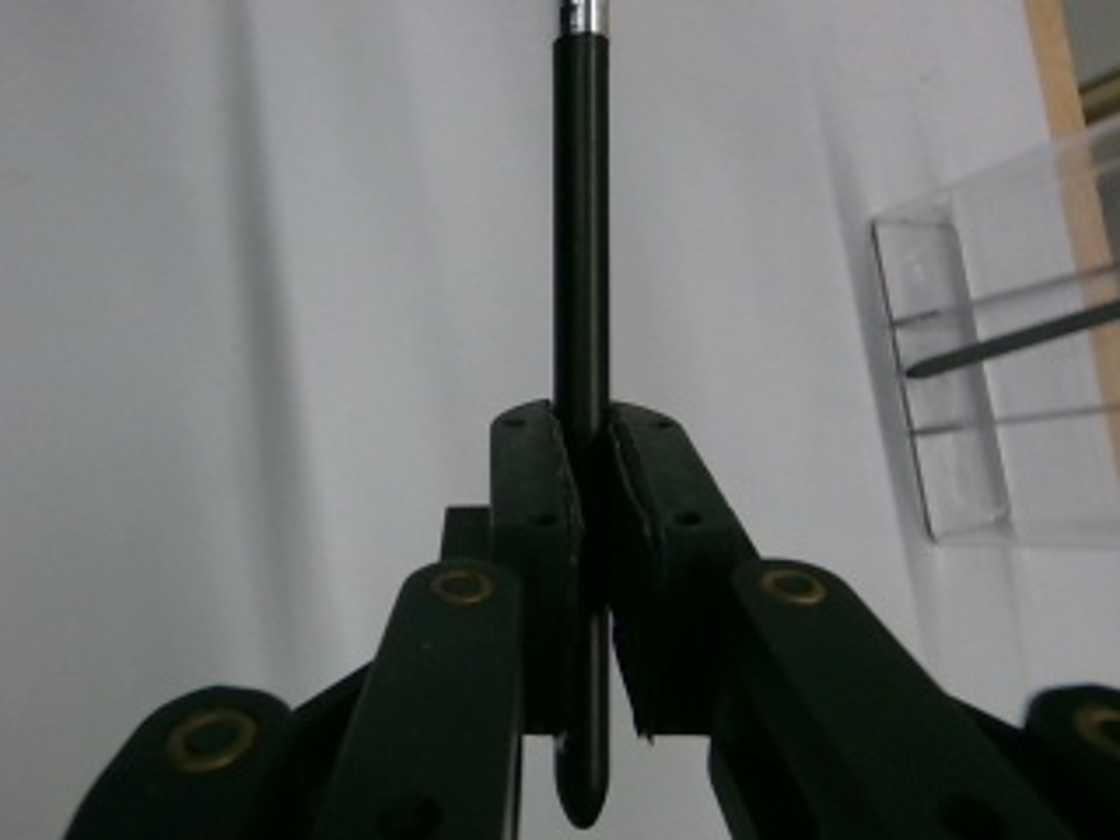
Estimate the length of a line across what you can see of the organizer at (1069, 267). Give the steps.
Physical span ≈ 12.5 cm
Edge pixels: (1065, 141), (1065, 544)
Span in pixels = 544 − 141 = 403 px
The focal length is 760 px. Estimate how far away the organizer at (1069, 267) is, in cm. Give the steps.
Distance = focal length × physical span / span in pixels = 760 × 12.5 / 403 = 23.6 cm
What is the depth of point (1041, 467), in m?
0.245
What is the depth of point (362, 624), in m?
0.176
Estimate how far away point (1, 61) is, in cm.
15.6
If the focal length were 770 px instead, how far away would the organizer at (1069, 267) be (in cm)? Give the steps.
Distance = focal length × physical span / span in pixels = 770 × 12.5 / 403 = 23.9 cm
